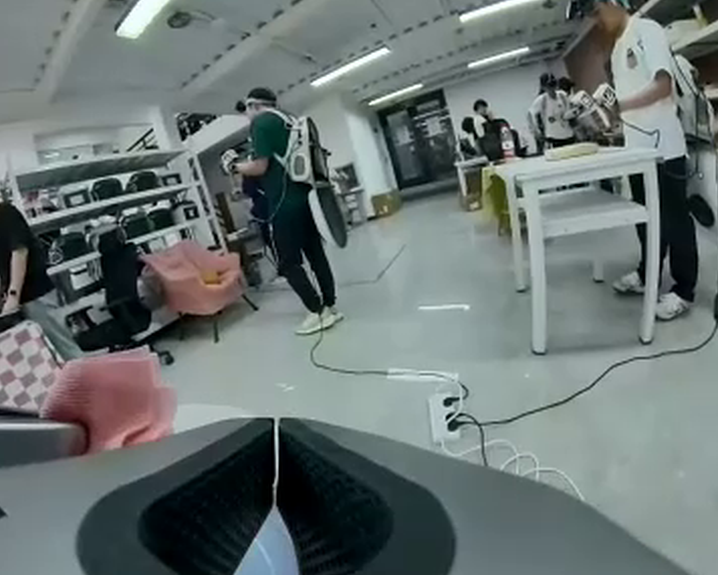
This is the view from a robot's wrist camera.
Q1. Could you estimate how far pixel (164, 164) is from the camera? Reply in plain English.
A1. About 9.8 feet from the camera.

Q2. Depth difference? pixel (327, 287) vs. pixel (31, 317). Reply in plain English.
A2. Depth difference is 3.5 feet.

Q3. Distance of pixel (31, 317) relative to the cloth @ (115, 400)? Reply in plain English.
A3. Approximately 6.2 feet.

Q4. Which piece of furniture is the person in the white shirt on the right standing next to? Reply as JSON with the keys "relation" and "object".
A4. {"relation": "next to", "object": "white table"}

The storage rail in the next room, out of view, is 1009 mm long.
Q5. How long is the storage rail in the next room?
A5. 1009 mm

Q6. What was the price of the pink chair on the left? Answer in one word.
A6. Unknown

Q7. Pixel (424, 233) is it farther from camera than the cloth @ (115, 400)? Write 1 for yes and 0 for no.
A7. 1

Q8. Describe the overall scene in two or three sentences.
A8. This is a bright indoor workspace with a pale floor, ceiling strip lights and shelving along the left side. Several people are standing around, including one in a dark green top wearing a backpack and one in a white shirt. Cables run across the floor, and dark gripper parts fill the bottom of the view.

